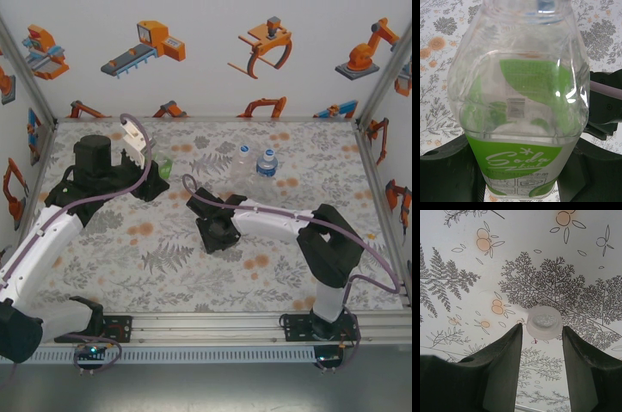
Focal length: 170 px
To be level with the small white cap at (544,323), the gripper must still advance 0.012 m.
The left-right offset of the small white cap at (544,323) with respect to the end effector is 0.002 m right.
